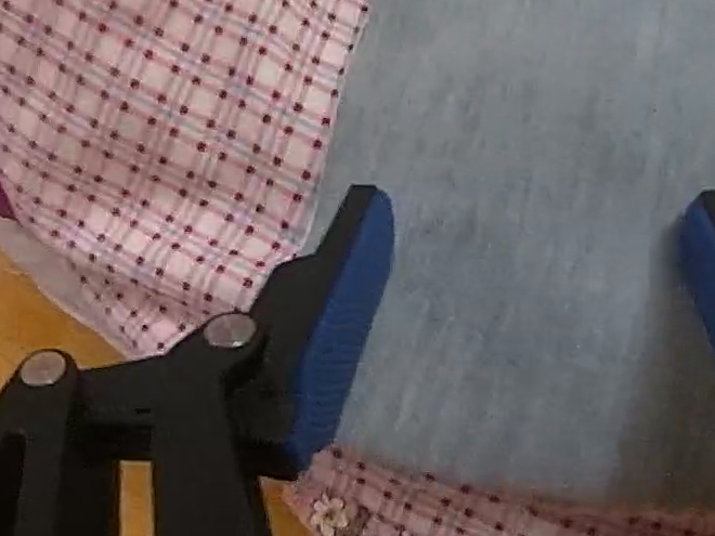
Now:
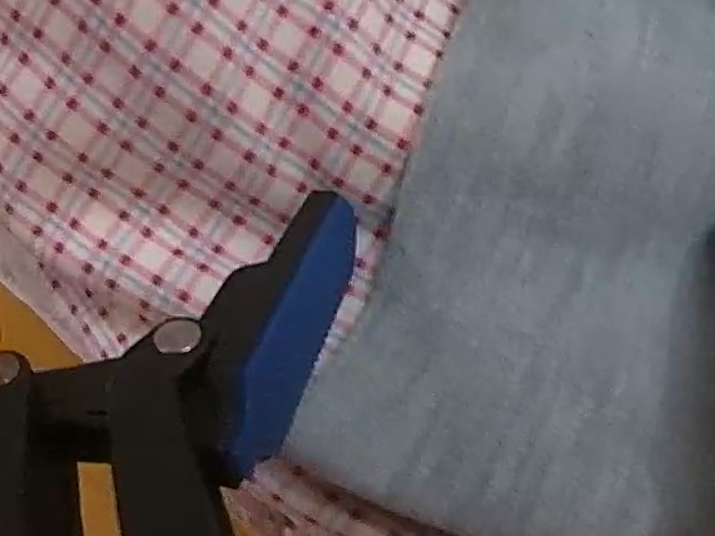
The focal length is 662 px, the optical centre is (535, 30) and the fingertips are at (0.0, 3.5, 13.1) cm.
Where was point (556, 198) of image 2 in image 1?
[449, 154]
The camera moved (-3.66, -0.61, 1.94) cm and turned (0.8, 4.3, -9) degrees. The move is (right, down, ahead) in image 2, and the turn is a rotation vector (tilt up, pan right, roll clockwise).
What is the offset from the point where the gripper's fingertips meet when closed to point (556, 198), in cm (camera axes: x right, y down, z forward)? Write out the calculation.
Match in image 1: (449, 154)
Lens distortion: small
With the camera's turn undone = (449, 154) rotated by (-0.8, -4.3, 9) degrees = (378, 146)
Parallax in x = 378 − 556 = -178 px
Pixels from centre = 378 − 535 = -157 px
Depth = (focal length × move right − pixels from centre × move ahead) / parallax = (662 × (-3.66) − (-157) × 1.94) / (-178) = (-2422.92 − (-304.58)) / (-178) = -2118.34 / (-178) = 11.9 cm
Right of the camera = (x − centre x) × depth / focal length = (556 − 535) × 11.9 / 662 = 0.4 cm
Down from the camera = (y − centre y) × depth / focal length = (198 − 30) × 11.9 / 662 = 3.0 cm
Offset = (right, down, depth) − fingertips = (0.4, 3.0, 11.9) − (0.0, 3.5, 13.1) = (0.4, -0.5, -1.2) cm
Between the fingers? yes
